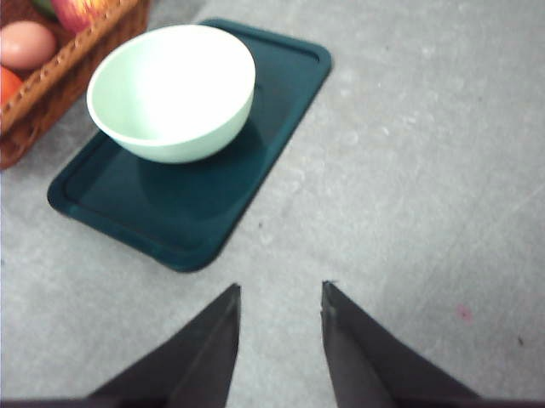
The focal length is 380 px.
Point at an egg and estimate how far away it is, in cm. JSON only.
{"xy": [29, 44], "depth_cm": 37.3}
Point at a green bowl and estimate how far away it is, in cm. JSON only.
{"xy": [171, 93], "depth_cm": 35.8}
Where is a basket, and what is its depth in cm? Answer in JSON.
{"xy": [49, 88], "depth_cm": 34.4}
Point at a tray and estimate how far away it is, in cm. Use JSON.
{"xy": [176, 212], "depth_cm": 31.3}
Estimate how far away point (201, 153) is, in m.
0.30
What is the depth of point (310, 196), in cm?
31.9
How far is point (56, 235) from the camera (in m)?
0.31
